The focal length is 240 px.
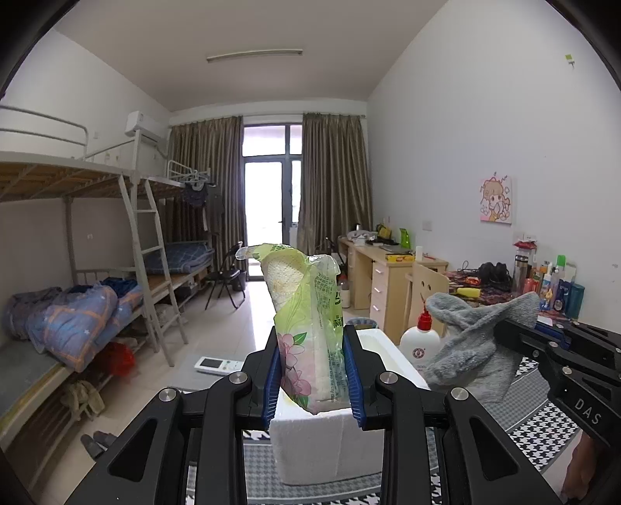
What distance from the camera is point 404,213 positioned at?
2537 millimetres

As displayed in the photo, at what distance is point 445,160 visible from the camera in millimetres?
1628

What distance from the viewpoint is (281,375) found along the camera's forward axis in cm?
9.8

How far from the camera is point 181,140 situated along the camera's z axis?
3126mm

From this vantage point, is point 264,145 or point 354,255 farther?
point 264,145

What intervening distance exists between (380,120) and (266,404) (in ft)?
12.158

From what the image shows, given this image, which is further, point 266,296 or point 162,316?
point 266,296

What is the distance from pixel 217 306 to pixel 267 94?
3.321 meters

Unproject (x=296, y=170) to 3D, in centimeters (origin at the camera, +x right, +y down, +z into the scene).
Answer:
(-25.4, -160.5, 361.2)

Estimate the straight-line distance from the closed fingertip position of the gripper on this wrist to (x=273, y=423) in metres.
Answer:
0.129

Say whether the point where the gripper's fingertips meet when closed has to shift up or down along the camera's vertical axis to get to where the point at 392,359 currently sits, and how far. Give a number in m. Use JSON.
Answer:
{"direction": "down", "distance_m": 0.082}

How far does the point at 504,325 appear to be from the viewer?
122 mm

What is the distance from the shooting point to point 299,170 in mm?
3614

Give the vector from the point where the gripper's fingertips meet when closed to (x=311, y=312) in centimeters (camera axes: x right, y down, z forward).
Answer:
(0.0, -1.7, -3.0)

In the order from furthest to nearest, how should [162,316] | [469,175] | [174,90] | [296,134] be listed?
[296,134] → [174,90] → [162,316] → [469,175]

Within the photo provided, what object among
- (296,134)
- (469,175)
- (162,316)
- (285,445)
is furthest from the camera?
(296,134)

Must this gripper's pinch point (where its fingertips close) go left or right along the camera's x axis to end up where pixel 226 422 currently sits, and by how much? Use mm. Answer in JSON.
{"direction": "left", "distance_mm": 25}

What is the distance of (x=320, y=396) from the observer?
0.089 meters

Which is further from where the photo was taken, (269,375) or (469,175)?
(469,175)

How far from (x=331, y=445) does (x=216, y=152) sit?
3.972 meters

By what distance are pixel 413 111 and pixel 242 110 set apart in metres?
2.707

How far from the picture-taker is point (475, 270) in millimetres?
1257

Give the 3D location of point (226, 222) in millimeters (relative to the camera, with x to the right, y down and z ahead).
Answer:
(-1327, -741, 3496)

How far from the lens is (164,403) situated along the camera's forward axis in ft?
0.199

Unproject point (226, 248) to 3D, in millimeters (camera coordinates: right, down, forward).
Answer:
(-1335, -347, 3575)

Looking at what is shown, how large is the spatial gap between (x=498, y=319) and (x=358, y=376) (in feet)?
0.390

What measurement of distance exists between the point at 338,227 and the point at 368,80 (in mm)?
2390
